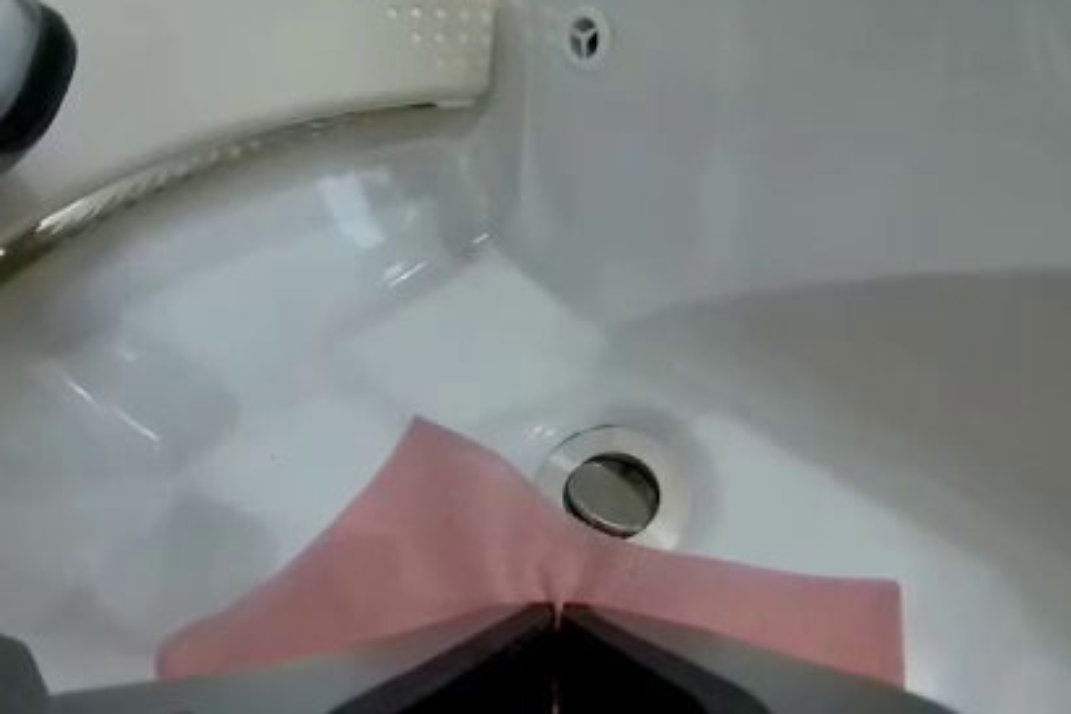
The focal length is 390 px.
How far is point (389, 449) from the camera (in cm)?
16.5
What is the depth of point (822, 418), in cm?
12.7
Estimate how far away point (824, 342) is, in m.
0.117
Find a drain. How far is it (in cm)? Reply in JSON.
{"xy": [611, 488], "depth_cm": 14.7}
